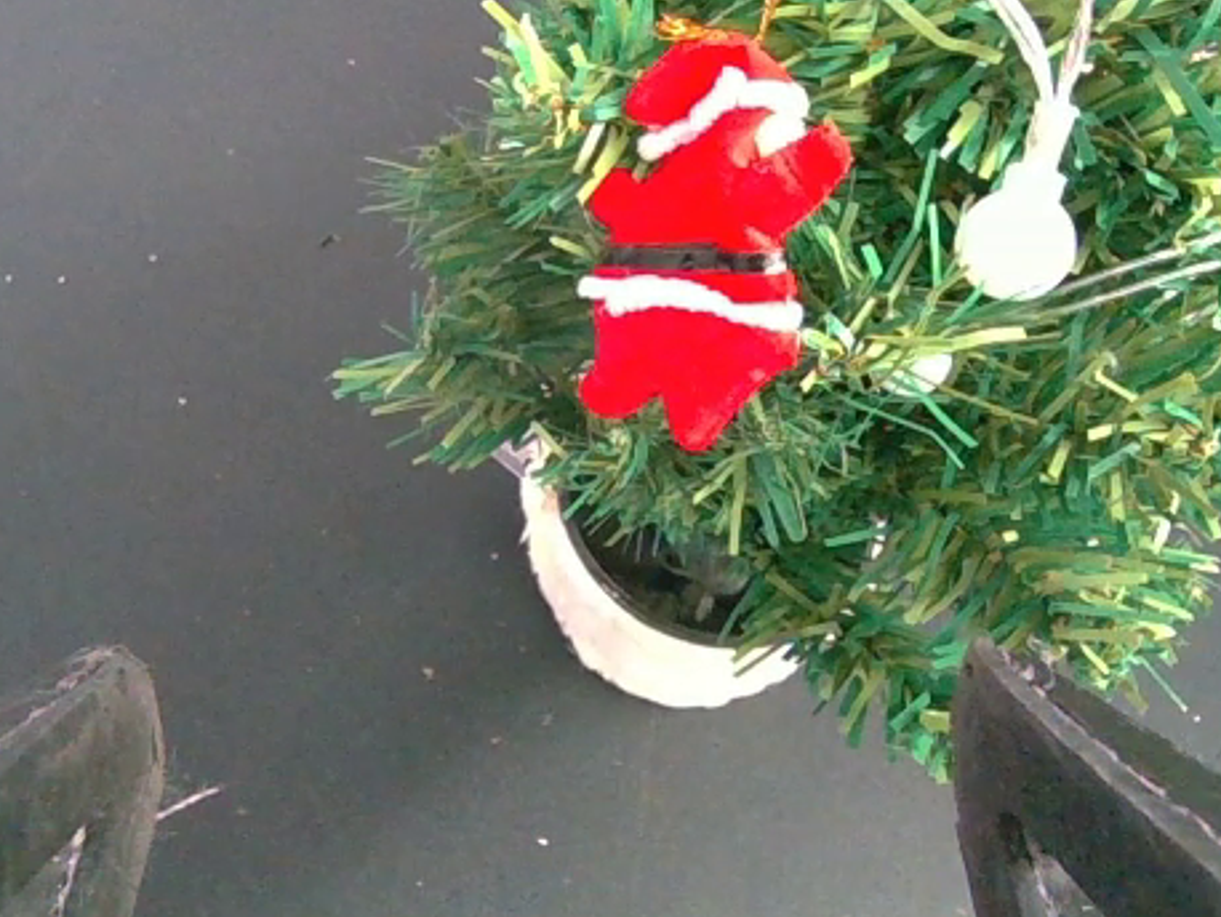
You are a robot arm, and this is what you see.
[request] Measured against the white ball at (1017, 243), does the red Santa sit left or right in the frame?
[reply] left
[request] Would a 36 millimeters gap between the fingers be too small for the white ball?
[reply] no
